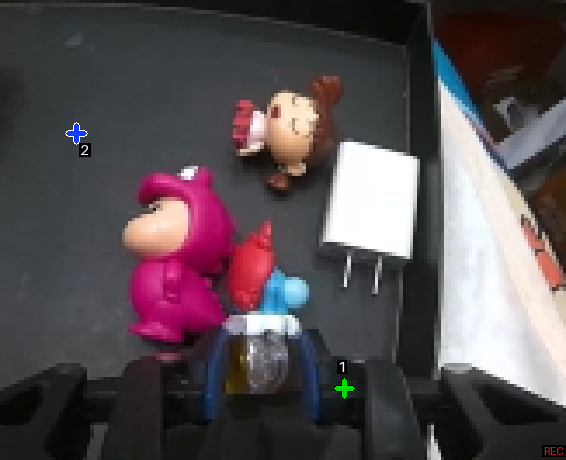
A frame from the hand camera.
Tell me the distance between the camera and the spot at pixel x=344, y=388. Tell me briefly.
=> It's 9.5 cm away.
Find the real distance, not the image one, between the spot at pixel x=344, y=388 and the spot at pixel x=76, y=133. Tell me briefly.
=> Roughly 17.6 cm.
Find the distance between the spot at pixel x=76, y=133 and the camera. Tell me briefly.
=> The camera is 20.5 cm from the spot at pixel x=76, y=133.
